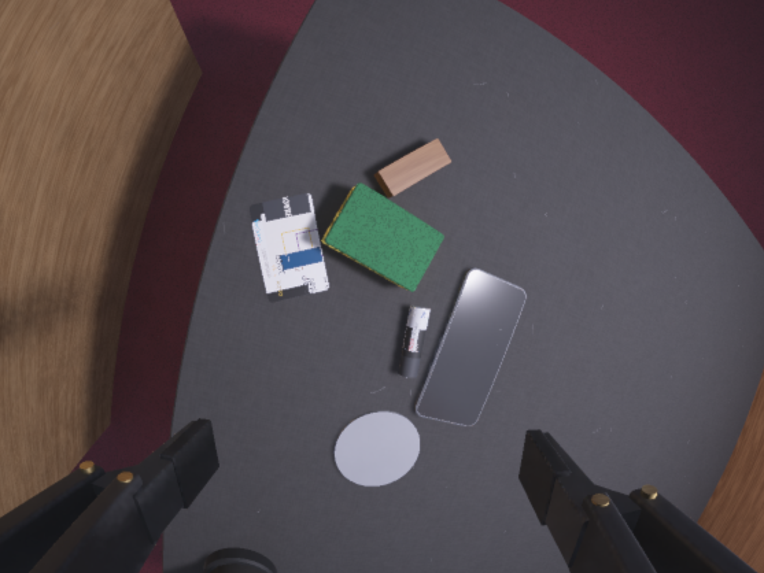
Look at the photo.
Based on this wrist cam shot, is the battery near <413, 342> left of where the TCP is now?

No

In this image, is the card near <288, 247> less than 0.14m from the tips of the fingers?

No

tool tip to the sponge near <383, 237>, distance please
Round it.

21cm

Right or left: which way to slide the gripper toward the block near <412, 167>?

Right

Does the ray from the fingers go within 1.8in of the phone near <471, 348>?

No

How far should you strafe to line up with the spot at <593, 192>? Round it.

Right: 24cm

